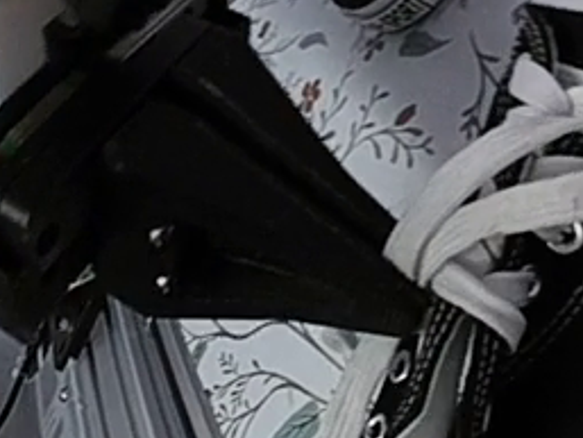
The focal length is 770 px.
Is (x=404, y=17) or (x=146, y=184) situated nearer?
(x=146, y=184)

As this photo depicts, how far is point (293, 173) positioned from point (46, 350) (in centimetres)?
46.1

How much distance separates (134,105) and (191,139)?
15 mm

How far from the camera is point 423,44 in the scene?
0.985 ft

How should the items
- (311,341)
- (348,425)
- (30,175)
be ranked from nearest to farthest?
(30,175)
(348,425)
(311,341)

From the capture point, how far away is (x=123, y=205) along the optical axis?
0.170 metres

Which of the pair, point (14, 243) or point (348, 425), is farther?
point (348, 425)

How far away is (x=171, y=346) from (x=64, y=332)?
159mm

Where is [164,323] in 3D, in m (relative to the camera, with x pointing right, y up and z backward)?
(-0.069, -0.056, -0.412)

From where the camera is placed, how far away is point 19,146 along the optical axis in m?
0.158

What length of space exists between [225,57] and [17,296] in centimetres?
7.4

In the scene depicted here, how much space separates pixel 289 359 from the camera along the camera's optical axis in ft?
0.982

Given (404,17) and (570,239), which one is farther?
(404,17)

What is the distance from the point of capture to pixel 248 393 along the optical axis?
0.316 metres

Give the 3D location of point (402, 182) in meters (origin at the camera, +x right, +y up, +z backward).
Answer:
(0.040, 0.013, -0.279)

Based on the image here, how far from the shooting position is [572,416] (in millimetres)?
154

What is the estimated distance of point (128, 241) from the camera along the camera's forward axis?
0.181 meters

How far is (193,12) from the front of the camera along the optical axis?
19.8cm

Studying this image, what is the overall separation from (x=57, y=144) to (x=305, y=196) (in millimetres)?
56

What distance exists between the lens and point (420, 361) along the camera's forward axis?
18.0 cm

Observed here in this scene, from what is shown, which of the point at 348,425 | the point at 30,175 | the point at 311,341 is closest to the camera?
the point at 30,175

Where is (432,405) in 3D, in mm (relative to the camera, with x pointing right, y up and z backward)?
(31, -43, -172)

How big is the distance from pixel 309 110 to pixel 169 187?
205mm
